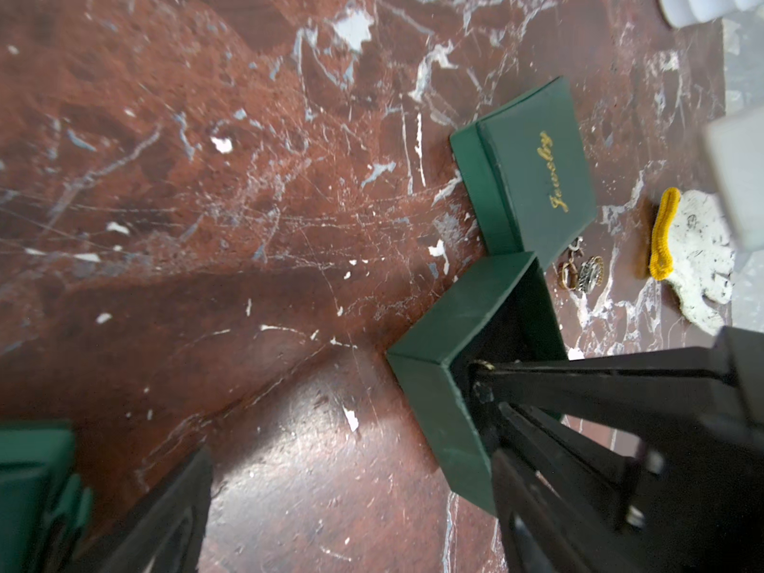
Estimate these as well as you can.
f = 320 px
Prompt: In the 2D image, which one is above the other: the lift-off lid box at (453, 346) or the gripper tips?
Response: the lift-off lid box at (453, 346)

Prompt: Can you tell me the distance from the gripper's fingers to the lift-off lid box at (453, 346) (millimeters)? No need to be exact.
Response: 53

